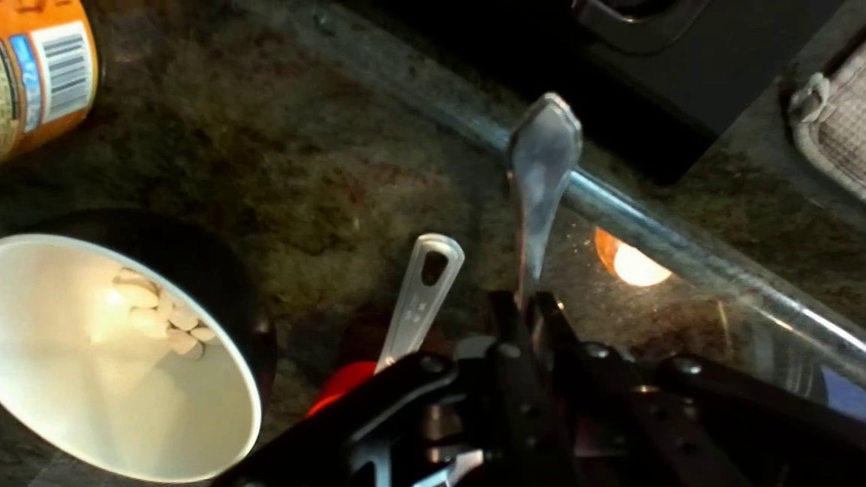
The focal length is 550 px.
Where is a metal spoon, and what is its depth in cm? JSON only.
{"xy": [422, 295], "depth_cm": 21.8}
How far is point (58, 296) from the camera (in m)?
0.221
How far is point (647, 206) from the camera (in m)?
0.213
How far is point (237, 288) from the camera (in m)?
0.197
